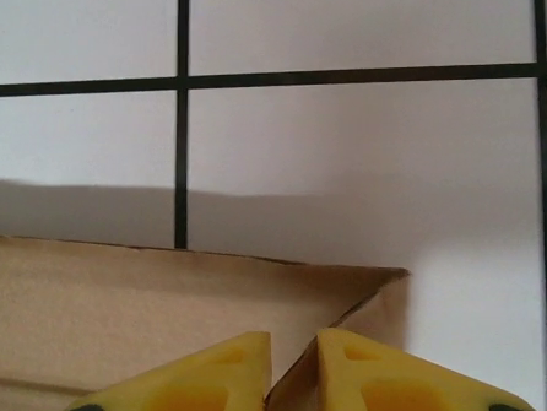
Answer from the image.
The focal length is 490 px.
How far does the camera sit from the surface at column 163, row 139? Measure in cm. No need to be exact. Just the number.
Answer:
14
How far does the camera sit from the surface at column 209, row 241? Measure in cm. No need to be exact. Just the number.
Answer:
14
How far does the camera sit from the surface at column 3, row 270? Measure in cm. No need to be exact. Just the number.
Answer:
15
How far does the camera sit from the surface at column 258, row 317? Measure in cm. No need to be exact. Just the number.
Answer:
13
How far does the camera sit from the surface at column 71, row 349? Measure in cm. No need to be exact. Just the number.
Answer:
14
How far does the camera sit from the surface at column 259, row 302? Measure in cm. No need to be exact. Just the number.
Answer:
13
